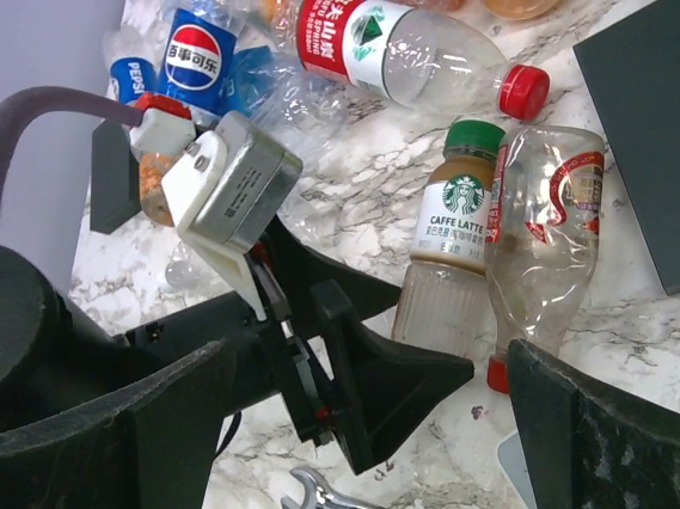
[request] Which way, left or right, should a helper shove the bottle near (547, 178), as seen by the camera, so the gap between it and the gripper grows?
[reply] right
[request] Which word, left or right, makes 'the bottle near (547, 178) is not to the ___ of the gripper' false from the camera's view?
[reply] right
